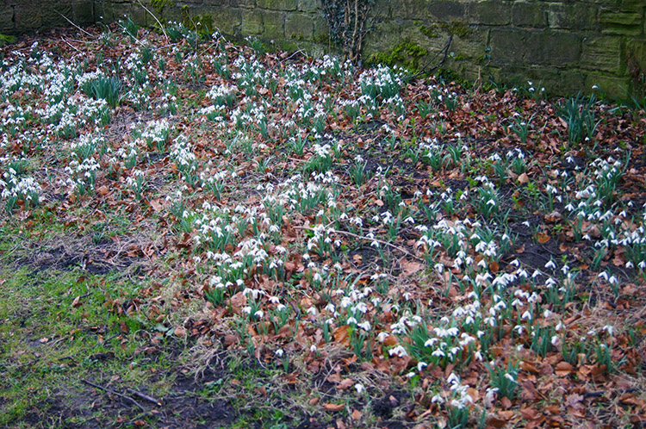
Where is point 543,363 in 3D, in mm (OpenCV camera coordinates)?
(1016, 687, 2480)

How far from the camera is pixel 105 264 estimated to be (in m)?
3.70

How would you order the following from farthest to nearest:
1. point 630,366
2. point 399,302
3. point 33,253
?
1. point 33,253
2. point 399,302
3. point 630,366

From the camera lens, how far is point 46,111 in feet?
20.3

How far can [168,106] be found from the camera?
610 cm

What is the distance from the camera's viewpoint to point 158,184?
472cm

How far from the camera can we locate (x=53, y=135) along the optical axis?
583 centimetres

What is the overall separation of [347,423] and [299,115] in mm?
3682

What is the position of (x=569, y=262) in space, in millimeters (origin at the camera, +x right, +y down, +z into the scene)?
(1453, 281, 3176)

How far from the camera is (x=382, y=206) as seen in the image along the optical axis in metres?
3.96

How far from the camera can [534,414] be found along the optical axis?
2.26 meters

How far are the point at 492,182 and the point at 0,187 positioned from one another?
4.22m

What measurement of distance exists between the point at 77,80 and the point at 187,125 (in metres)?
2.27

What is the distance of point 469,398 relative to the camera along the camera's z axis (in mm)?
2227

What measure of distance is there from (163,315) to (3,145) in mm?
3565

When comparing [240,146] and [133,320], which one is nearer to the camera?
[133,320]

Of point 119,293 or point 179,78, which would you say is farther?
point 179,78

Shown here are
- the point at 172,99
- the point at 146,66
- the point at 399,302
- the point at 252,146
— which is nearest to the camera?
the point at 399,302

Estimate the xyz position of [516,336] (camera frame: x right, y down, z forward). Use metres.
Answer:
(0.96, 0.60, 2.68)

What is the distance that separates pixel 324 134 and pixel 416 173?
115cm

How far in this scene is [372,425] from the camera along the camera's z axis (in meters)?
2.32

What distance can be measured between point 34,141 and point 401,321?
4.79 m
